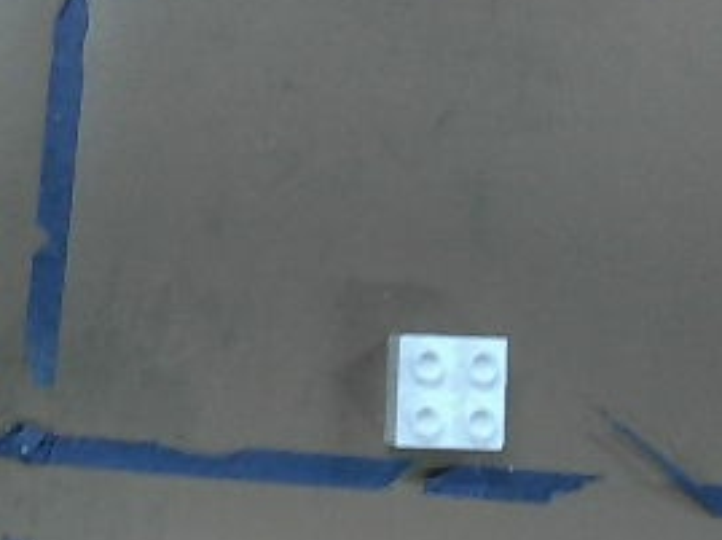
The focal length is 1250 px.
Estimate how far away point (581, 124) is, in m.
0.384
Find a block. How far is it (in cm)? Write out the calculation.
Location: (444, 380)
Edge pixels: (387, 392), (505, 392)
Apparent span = 505 - 387 = 118 px
True span ≈ 3.4 cm
Distance from the camera = focal length * true span / apparent span = 1250 * 3.4 / 118 = 36.0 cm
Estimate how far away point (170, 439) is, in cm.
37.5
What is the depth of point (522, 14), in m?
0.382
